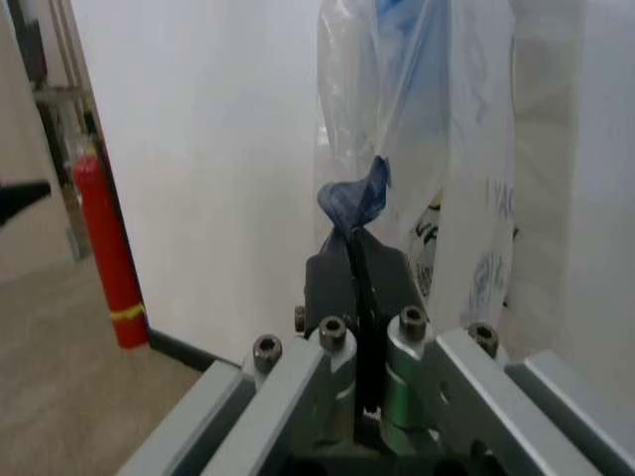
I'm curious how wide the red fire extinguisher at (122, 293) is.
88 mm
